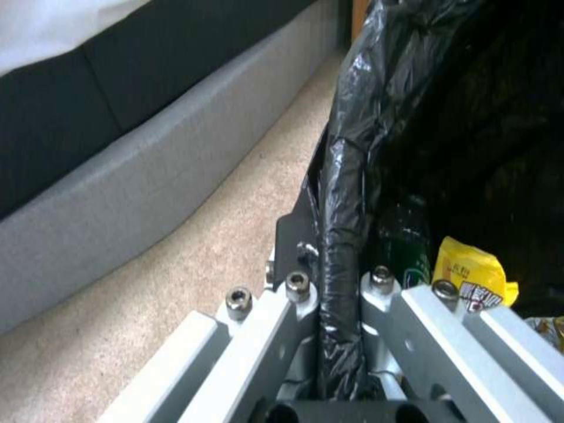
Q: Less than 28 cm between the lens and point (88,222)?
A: No
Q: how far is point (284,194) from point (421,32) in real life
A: 51.0 cm
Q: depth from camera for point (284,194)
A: 62.1 cm
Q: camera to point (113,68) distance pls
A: 43.1 cm
